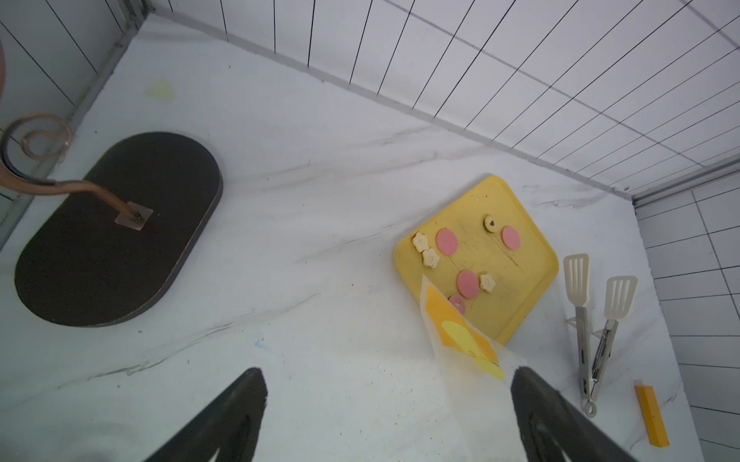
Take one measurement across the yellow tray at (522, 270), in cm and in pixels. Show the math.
Actual span: about 22.4 cm
Edge pixels: (440, 212), (521, 323)
Span in pixels = sqrt((521 - 440)^2 + (323 - 212)^2) = 137 px
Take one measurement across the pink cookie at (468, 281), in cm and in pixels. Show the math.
Actual span: about 4.3 cm
Edge pixels: (468, 270), (468, 298)
Span in pixels = 298 - 270 = 28 px
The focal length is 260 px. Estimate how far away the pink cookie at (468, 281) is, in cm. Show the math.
Distance = focal length * actual span / span in pixels = 260 * 4.3 / 28 = 39.9 cm
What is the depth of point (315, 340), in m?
0.319
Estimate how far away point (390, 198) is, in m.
0.423
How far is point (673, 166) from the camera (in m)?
0.626
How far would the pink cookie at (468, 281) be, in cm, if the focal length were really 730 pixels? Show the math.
Distance = focal length * actual span / span in pixels = 730 * 4.3 / 28 = 112.1 cm
